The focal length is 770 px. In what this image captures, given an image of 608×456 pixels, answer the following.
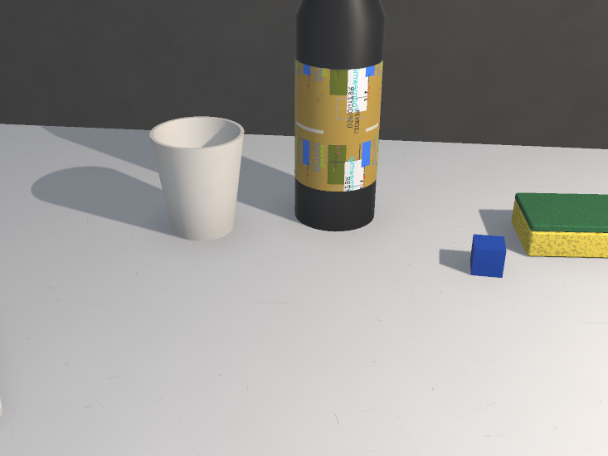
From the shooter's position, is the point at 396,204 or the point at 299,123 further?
the point at 396,204

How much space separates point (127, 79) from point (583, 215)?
83.1 centimetres

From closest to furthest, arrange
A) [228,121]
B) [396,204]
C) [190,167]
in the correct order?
[190,167], [228,121], [396,204]

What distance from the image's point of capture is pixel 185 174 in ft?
2.101

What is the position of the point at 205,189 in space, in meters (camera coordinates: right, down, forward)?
(-0.084, -0.033, 0.649)

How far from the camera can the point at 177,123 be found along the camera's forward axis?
0.690 m

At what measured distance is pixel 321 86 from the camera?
63.8 cm

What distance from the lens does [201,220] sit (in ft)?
2.188

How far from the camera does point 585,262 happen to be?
25.62 inches

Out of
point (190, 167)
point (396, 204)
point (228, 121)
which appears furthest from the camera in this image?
point (396, 204)

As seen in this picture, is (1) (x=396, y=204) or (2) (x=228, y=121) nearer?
(2) (x=228, y=121)

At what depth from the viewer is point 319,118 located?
0.651 meters

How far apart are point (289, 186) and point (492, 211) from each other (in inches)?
8.01

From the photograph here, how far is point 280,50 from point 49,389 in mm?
820

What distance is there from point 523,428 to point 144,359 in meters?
0.253

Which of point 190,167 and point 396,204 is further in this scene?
point 396,204

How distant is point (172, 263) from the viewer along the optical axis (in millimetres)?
644

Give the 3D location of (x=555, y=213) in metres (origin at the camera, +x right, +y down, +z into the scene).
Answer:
(0.217, -0.013, 0.664)

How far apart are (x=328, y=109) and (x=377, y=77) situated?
1.98 inches

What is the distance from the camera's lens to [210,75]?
4.067 feet

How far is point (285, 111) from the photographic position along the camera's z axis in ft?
4.118

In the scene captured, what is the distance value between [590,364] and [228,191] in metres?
0.323

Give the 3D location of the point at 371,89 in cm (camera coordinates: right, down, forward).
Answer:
(5.7, -11.7, 64.7)
